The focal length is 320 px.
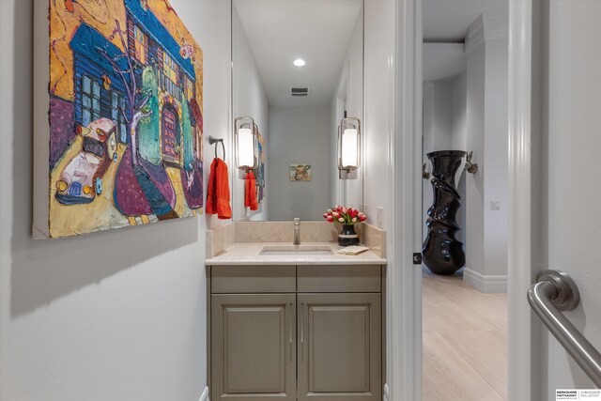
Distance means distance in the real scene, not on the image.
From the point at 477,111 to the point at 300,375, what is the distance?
3.69 metres

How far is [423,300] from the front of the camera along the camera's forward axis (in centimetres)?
349

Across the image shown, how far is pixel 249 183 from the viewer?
2.41 meters

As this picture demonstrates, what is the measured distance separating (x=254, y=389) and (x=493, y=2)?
4276 millimetres

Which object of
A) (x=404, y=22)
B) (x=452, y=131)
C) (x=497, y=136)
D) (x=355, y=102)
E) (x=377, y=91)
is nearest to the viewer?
(x=404, y=22)

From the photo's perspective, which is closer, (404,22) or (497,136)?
(404,22)

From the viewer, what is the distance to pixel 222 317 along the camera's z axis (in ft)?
5.88

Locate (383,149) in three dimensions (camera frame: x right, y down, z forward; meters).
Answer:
(0.47, -0.29, 1.79)

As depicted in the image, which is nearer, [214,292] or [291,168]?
[214,292]

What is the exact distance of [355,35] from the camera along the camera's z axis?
2.43 metres

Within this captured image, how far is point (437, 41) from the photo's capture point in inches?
163

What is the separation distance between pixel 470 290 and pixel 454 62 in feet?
9.98

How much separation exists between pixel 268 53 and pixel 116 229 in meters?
2.08

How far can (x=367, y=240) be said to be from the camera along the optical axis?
7.05ft

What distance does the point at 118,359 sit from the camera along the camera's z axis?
922 mm

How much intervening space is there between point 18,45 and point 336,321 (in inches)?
67.5

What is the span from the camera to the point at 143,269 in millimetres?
1067

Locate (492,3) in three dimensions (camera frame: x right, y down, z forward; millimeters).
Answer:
(2074, -2130, 3416)

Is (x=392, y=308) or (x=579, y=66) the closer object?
(x=579, y=66)

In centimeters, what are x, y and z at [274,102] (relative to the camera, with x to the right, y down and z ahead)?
(-21, -79, 254)

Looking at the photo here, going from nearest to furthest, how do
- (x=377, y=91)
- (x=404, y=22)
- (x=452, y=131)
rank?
(x=404, y=22), (x=377, y=91), (x=452, y=131)

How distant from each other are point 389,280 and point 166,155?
1256mm

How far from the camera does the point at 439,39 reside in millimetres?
4125
